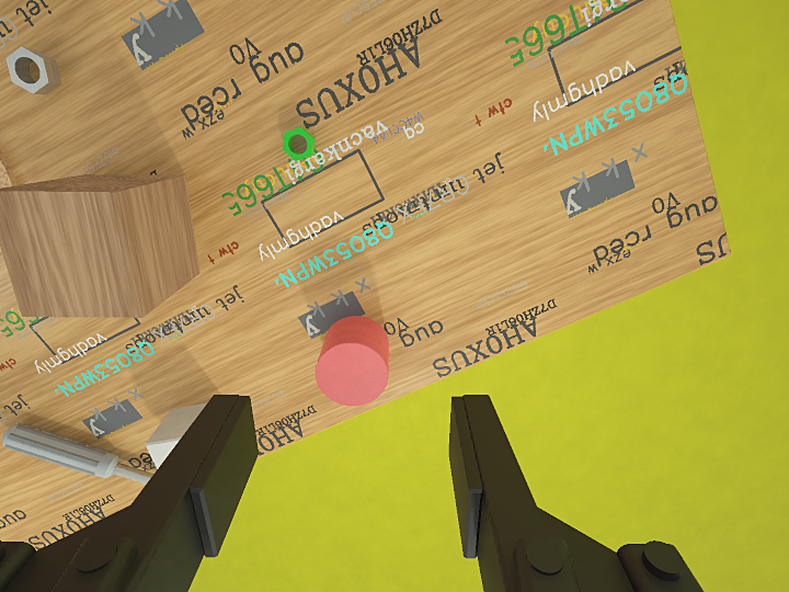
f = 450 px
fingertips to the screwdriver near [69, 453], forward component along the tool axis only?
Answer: approximately 16.9 centimeters
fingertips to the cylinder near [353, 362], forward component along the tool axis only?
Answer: approximately 14.9 centimeters
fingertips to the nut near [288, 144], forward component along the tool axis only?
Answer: approximately 18.5 centimeters
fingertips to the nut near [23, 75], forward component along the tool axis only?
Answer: approximately 18.6 centimeters
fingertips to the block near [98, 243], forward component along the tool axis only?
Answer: approximately 11.9 centimeters
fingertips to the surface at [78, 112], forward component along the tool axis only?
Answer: approximately 19.1 centimeters
